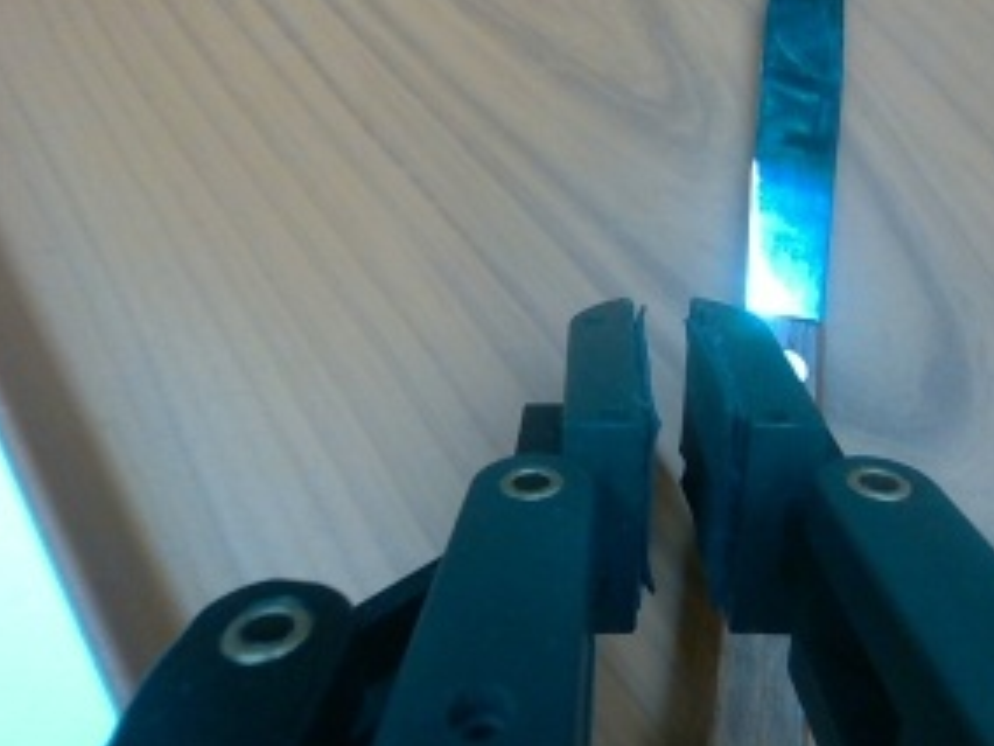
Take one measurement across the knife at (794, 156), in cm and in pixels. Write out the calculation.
True size ~ 1.4 cm
Opposite edges: (759, 154), (836, 159)
Size in pixels = sqrt((836 - 759)**2 + (159 - 154)**2) = 77 px
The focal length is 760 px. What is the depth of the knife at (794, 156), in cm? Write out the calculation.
Depth = focal length * true size / size in pixels = 760 * 1.4 / 77 = 13.8 cm
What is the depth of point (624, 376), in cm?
8.1
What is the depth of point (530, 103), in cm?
14.2
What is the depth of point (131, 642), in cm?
10.3
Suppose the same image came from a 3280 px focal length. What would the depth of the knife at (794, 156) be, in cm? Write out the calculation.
Depth = focal length * true size / size in pixels = 3280 * 1.4 / 77 = 59.6 cm
